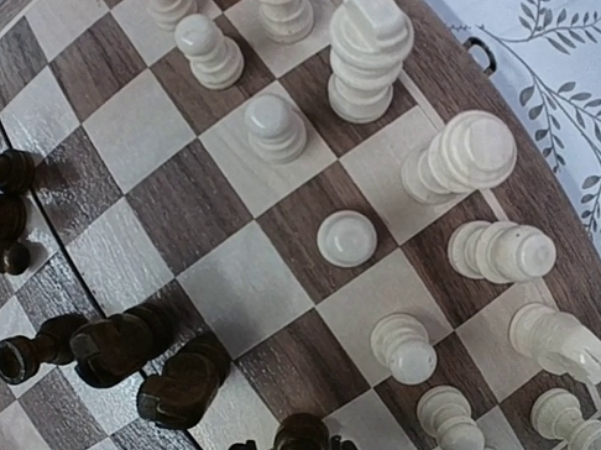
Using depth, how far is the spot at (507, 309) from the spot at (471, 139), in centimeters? roughly 6.9 centimeters
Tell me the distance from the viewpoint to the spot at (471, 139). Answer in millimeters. roughly 72 millimeters
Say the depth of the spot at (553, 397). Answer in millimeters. roughly 110 millimeters
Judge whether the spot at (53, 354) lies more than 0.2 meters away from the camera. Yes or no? no
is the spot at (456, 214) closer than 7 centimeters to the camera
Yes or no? no
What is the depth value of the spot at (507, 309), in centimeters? roughly 11.6 centimeters
